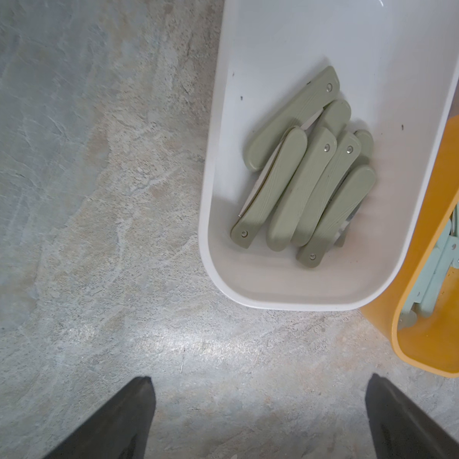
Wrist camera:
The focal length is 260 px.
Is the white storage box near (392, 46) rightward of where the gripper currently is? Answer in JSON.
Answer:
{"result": true}
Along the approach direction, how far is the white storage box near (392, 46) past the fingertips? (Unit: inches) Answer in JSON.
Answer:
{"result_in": 7.9}
